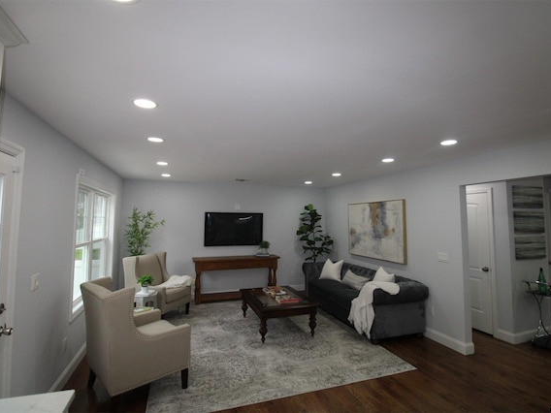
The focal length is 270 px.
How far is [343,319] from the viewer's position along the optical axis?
408 cm

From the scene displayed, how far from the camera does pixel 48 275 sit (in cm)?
232

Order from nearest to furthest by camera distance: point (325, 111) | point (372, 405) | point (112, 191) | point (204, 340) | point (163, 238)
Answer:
1. point (325, 111)
2. point (372, 405)
3. point (204, 340)
4. point (112, 191)
5. point (163, 238)

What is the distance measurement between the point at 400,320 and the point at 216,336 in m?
2.43

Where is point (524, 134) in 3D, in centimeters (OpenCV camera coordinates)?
(223, -65, 244)

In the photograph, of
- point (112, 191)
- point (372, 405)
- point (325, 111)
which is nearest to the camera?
point (325, 111)

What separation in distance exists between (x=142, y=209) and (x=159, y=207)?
0.31 metres

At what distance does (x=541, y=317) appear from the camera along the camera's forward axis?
3692 mm

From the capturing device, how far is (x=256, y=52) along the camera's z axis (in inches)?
50.0

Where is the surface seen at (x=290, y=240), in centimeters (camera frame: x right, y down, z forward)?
(35, 78, 621)

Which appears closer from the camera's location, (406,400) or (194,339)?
(406,400)

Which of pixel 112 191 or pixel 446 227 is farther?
pixel 112 191

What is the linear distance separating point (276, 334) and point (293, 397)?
132 cm

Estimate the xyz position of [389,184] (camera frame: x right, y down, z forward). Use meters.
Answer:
(1.91, -0.37, 4.55)

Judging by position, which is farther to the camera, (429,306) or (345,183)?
(345,183)

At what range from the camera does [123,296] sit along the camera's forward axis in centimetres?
226

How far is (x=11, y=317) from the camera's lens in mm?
1827

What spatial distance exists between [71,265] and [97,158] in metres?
1.41

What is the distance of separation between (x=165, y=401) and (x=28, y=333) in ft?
3.93

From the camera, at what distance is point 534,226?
12.5ft

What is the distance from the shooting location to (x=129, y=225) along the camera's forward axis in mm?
4986

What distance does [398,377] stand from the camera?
275 centimetres

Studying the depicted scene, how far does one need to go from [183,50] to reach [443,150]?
288 cm
